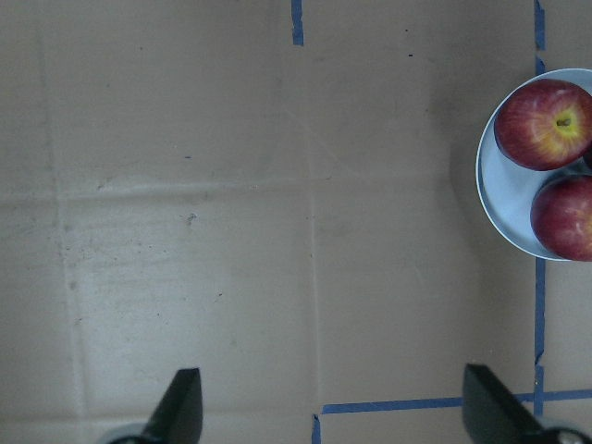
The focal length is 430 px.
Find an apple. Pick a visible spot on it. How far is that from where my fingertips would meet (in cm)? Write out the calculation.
Where the fingertips would meet: pixel (330, 379), depth ≈ 16.0 cm
Apple: pixel (543, 122), depth ≈ 35.1 cm
Forward = object depth − fingertip depth = 35.1 − 16.0 = 19.1 cm
Right of the fingertips ≈ 18.8 cm
Down from the fingertips ≈ -14.0 cm
Total distance = √(forward² + right² + down²) = √(19.1² + 18.8² + (-14.0)²) = 30.2 cm
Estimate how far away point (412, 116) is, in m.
0.420
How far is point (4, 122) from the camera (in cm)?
41.5
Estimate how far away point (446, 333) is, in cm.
44.0
